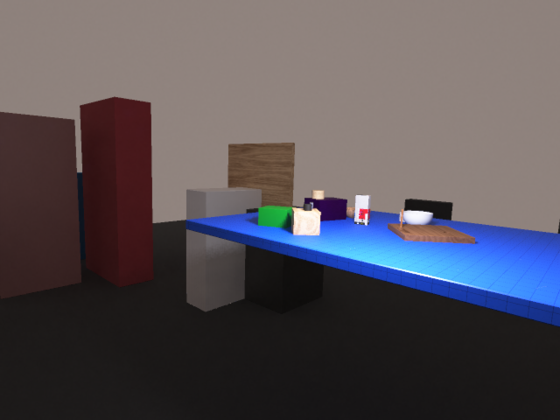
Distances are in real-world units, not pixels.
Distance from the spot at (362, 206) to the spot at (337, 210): 105 millimeters
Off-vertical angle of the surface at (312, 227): 0 degrees
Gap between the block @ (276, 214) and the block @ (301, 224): 20 millimeters
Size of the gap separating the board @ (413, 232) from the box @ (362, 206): 66 millimeters
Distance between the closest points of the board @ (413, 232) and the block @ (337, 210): 179 millimeters
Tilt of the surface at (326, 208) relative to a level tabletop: 90 degrees
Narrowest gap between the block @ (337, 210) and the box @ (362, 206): 70 millimeters
